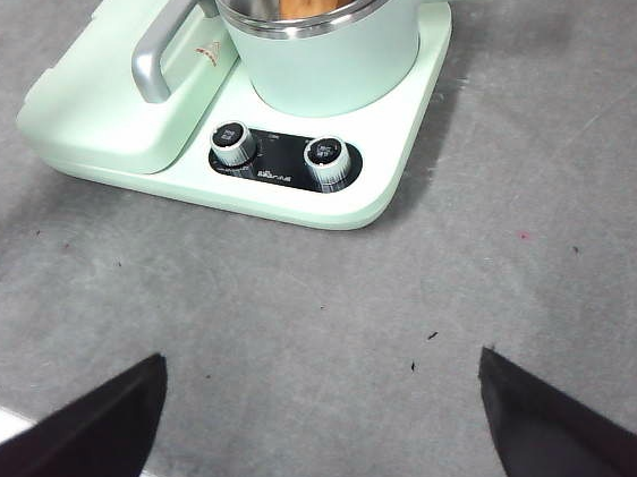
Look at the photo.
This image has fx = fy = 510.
Question: distance camera point <3, 167>
Give it in cm.
Answer: 57.3 centimetres

Question: Estimate depth: point <442, 381>. Give it in cm.
Answer: 35.0 centimetres

Question: Which is closer: the grey tabletop at <402, 306>, point <121, 34>?
Answer: The grey tabletop at <402, 306>

Question: Let me know the depth of point <594, 391>. Give it in cm.
Answer: 32.6 centimetres

Question: Note to self: check how much farther point <121, 257> is from the camera than point <278, 24>. Give it in cm.
Answer: 10.9 centimetres

Question: Is point <169, 19> nearer than 20 centimetres to the camera or not?
Answer: No

